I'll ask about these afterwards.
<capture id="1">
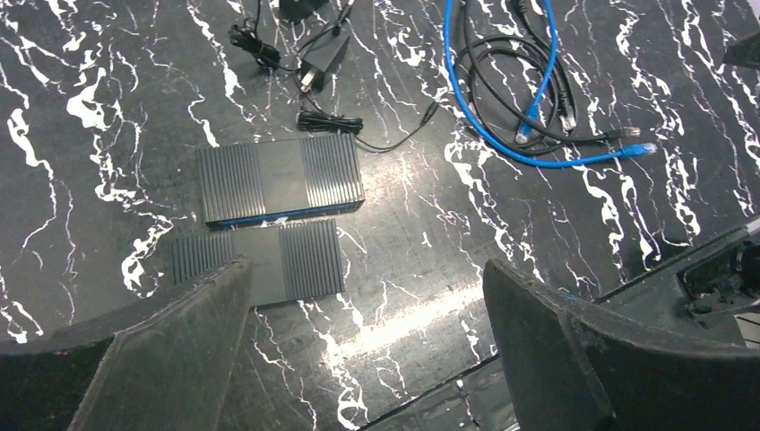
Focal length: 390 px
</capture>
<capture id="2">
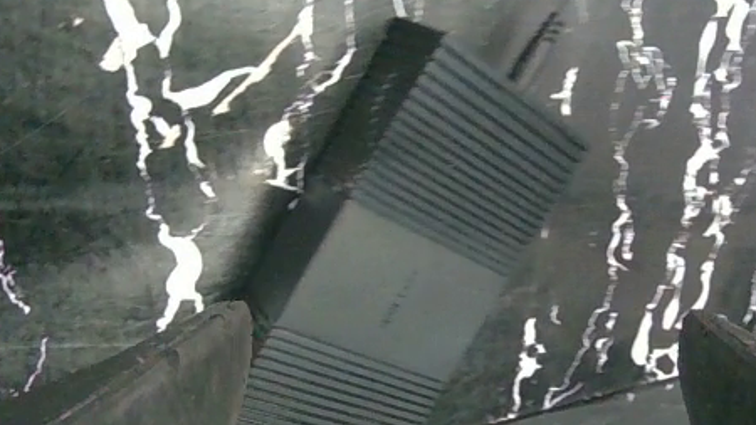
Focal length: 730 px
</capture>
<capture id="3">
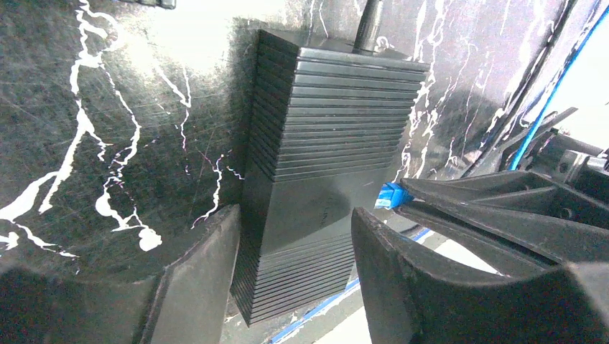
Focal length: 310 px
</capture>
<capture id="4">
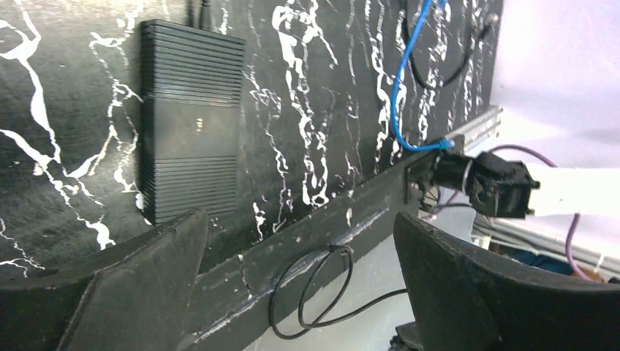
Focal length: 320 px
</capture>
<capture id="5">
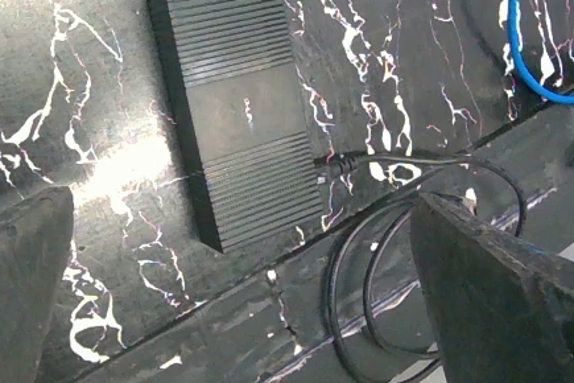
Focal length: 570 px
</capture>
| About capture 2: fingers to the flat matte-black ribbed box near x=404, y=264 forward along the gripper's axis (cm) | 4.5 |
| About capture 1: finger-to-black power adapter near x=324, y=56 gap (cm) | 27.1 |
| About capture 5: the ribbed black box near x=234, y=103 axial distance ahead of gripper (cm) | 12.1 |
